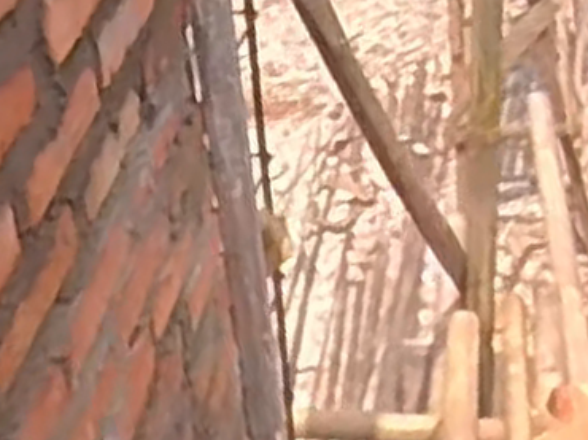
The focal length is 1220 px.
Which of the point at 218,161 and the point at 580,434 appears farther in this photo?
the point at 580,434

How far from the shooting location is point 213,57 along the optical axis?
1.073 meters

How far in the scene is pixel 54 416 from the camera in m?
0.752

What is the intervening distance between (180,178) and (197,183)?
0.168 ft

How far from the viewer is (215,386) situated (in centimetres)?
116.2

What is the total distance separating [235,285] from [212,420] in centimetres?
14.3

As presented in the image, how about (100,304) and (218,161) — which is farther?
(218,161)

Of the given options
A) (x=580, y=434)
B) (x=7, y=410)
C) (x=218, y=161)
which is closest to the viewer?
(x=7, y=410)

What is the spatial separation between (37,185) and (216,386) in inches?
19.72

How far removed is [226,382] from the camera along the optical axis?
119.7 centimetres

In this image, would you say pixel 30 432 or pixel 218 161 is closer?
pixel 30 432

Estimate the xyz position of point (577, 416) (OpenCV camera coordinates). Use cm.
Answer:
(43.0, 29.8, 187.5)

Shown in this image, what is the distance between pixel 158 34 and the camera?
0.964 meters

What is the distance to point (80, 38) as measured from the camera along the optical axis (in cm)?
77.7

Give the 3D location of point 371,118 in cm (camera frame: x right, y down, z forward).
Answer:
(9.1, -12.1, 144.1)

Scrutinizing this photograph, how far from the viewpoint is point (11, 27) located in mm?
670

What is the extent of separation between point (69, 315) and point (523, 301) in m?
1.519

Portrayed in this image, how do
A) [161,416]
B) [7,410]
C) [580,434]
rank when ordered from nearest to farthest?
[7,410]
[161,416]
[580,434]

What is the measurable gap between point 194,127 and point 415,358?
1351 mm

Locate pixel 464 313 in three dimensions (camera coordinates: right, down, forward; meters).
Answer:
(0.295, 0.161, 2.124)

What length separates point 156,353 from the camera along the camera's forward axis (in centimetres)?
97.7

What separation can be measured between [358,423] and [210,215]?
949 mm

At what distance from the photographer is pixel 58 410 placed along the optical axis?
0.759 m
